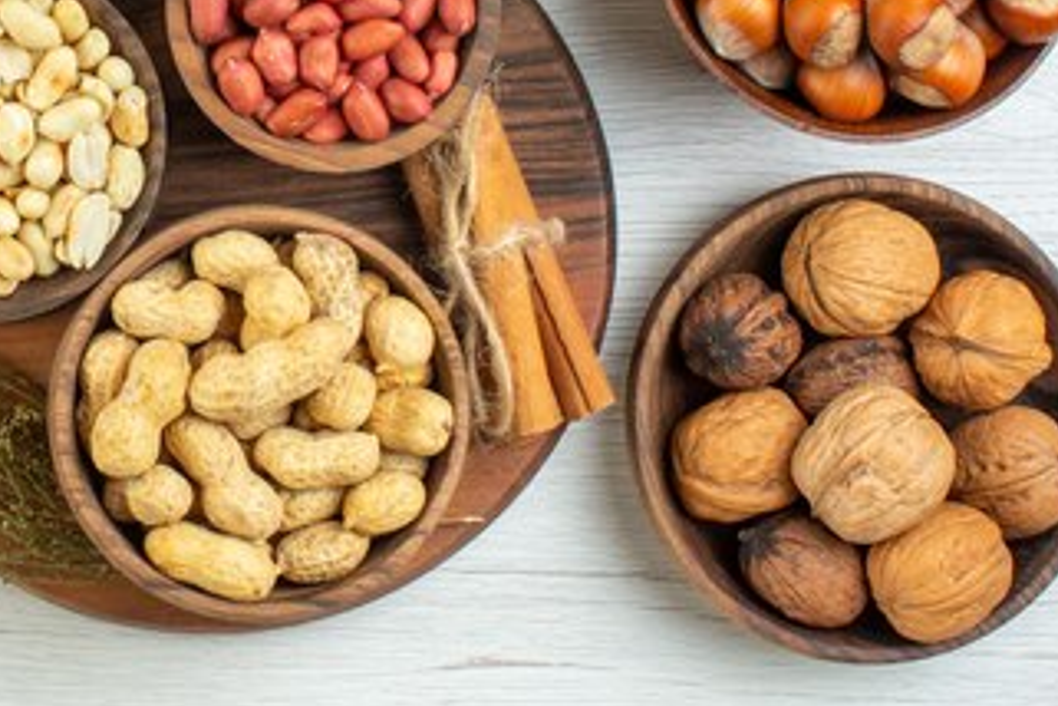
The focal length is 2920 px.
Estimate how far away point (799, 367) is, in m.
0.802
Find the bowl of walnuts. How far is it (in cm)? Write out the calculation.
Position in the image: (868, 417)
Endpoints: (746, 206), (990, 631)
Size in pixels = sqrt((990 - 746)^2 + (631 - 206)^2) = 490 px
Actual size: about 13.2 cm
Depth = focal length * actual size / size in pixels = 2920 * 13.2 / 490 = 78.7 cm
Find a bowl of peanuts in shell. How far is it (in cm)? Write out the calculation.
Position in the image: (258, 417)
Endpoints: (123, 258), (407, 582)
Size in pixels = sqrt((407 - 123)^2 + (582 - 258)^2) = 431 px
Actual size: about 11.0 cm
Depth = focal length * actual size / size in pixels = 2920 * 11.0 / 431 = 74.5 cm
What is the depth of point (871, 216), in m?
0.789
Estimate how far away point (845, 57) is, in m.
0.777
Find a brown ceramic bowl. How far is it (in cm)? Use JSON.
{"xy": [687, 390], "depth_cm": 81.2}
